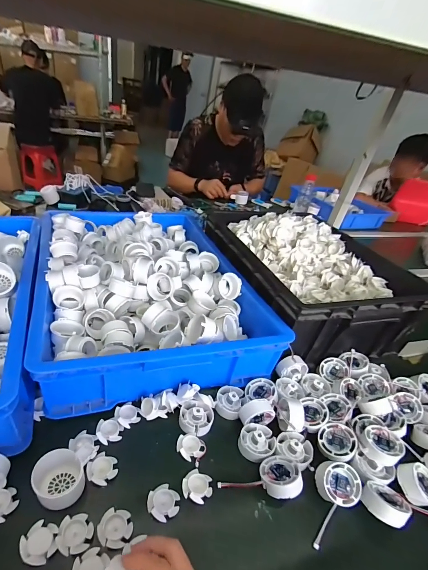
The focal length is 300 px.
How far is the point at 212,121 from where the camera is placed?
159.4cm

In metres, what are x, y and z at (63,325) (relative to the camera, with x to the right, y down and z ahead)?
(-0.258, 0.069, 0.469)

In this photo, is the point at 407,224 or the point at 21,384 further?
the point at 407,224

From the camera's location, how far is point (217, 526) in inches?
13.15

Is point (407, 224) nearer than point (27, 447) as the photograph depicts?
No

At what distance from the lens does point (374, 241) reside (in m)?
1.484

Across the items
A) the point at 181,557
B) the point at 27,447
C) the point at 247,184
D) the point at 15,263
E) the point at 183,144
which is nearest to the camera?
the point at 181,557

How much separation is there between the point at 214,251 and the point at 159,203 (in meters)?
0.614

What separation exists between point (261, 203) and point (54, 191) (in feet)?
3.114

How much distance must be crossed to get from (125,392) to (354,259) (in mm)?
607

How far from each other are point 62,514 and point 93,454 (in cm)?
7.5

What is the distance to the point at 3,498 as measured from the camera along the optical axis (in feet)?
0.988

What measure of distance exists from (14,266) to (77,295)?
0.178 metres

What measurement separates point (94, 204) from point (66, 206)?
4.09 inches

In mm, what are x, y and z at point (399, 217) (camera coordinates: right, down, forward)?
(917, -316, 1688)

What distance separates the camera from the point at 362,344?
65.0 cm

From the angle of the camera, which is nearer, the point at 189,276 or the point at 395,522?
the point at 395,522

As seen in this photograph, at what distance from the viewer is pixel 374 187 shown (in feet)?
6.280

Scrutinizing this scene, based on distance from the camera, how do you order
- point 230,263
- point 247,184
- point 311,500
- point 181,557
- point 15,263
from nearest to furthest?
1. point 181,557
2. point 311,500
3. point 15,263
4. point 230,263
5. point 247,184

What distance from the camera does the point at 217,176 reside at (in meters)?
1.695

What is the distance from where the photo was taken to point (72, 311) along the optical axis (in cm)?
49.3

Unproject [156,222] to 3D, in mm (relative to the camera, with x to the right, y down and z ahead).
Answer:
(-176, -177, 887)

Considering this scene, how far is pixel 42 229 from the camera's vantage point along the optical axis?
0.682m
